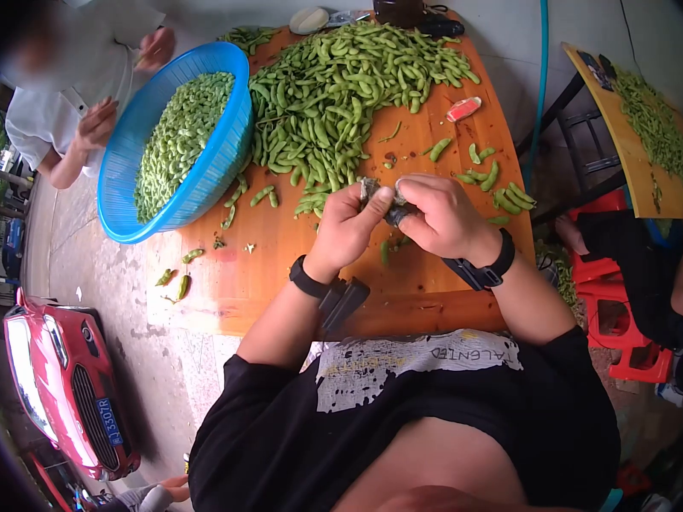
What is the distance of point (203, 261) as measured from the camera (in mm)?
457

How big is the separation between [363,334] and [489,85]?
53.4 cm

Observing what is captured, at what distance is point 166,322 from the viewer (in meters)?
0.467

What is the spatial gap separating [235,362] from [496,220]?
445mm

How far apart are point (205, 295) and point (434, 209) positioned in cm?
42.8

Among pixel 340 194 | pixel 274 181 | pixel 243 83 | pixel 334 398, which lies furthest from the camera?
pixel 274 181

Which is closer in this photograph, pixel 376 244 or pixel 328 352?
pixel 328 352

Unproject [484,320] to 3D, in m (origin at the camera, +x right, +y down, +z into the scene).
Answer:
(0.216, 0.100, 0.348)

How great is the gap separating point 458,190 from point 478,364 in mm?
188

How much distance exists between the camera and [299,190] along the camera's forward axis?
1.414ft

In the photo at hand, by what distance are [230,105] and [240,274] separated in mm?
277

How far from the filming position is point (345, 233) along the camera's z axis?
27.0 cm

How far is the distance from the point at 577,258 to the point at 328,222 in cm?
125.6

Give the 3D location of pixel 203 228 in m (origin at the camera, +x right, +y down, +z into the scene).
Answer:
(-0.275, -0.053, 0.468)

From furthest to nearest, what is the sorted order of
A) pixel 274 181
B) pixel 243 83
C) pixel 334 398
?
pixel 274 181 > pixel 243 83 > pixel 334 398

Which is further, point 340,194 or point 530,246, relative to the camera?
point 530,246

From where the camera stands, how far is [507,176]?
1.177ft

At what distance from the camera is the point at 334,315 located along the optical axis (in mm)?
312

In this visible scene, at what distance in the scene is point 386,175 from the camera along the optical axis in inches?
15.83

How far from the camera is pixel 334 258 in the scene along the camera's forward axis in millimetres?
284

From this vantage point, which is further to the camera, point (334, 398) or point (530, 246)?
point (530, 246)

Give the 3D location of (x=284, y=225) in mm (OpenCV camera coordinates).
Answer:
(-96, -50, 431)

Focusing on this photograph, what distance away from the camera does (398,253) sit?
1.263 ft
